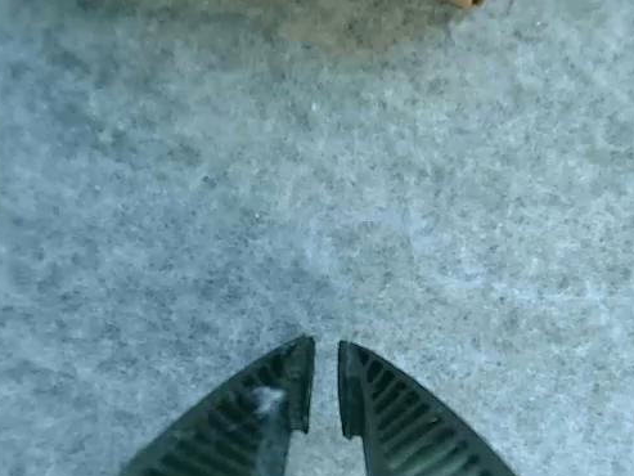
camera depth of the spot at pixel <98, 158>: 5.4 in
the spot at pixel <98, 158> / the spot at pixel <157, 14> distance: 1.4 in
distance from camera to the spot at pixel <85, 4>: 5.6 in
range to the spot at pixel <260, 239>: 5.3 in
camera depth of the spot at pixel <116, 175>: 5.4 in
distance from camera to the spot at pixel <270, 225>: 5.3 in
